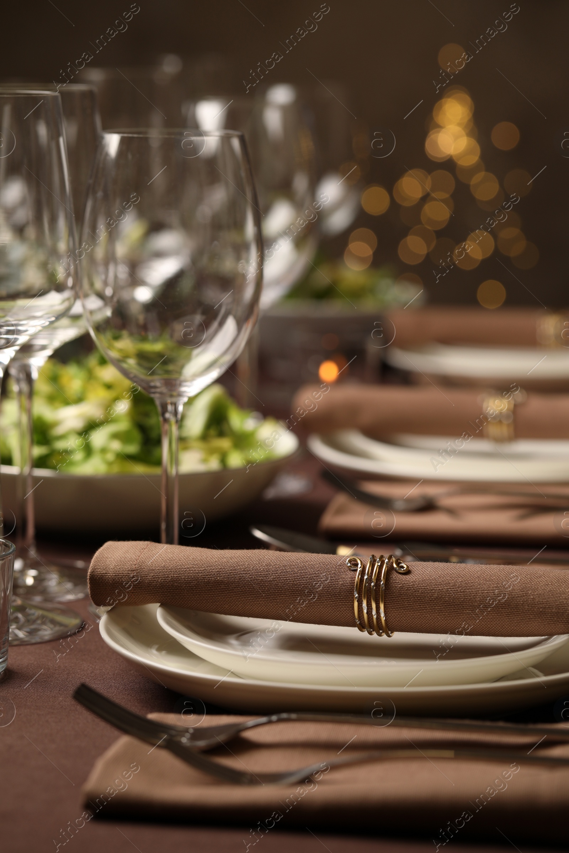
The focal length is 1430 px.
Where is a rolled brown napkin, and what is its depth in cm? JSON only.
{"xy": [470, 326], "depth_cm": 129.1}
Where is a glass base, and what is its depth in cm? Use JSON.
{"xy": [48, 580], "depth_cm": 73.7}
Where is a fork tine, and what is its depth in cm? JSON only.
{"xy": [122, 715], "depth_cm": 55.4}
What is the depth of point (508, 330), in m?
1.29
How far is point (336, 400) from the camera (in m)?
0.94
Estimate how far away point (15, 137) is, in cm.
65.1
